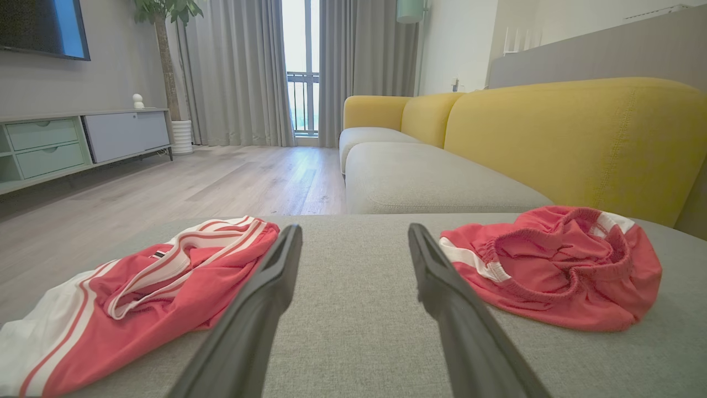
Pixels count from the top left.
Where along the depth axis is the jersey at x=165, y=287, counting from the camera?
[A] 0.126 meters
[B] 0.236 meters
B
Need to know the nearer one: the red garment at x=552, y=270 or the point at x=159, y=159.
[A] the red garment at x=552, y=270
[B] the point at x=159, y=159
A
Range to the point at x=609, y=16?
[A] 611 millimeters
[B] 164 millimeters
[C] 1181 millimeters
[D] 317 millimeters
C
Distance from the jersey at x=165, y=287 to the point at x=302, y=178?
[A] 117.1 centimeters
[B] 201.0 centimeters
B
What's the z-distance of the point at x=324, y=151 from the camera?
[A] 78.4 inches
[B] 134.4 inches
B
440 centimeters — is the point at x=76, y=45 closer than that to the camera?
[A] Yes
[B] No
A
